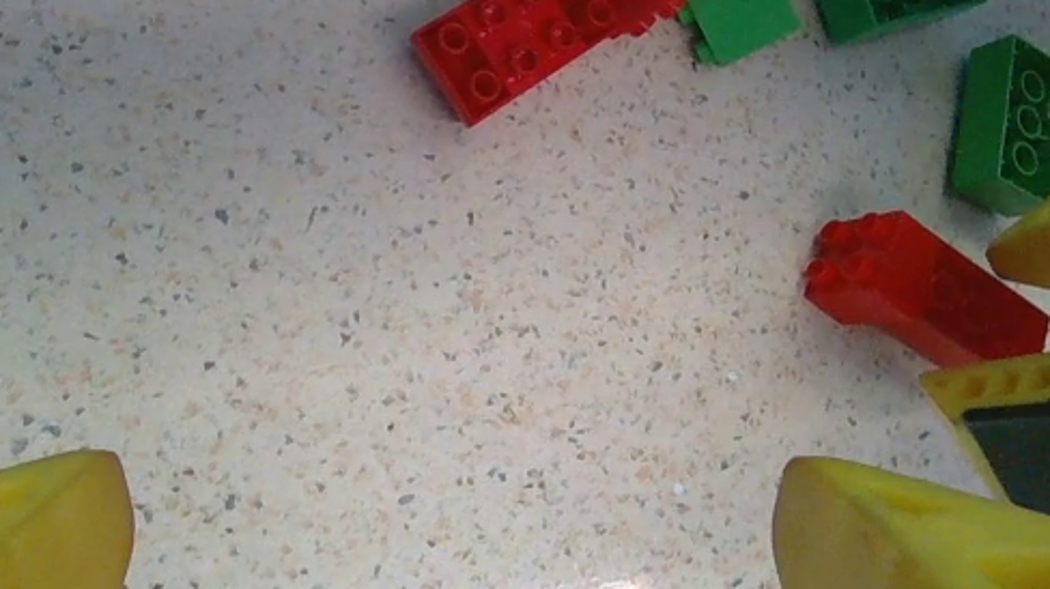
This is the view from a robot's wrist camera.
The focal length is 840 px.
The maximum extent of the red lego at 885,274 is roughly eighty-seven millimetres.
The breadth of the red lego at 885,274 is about thirty-seven millimetres.
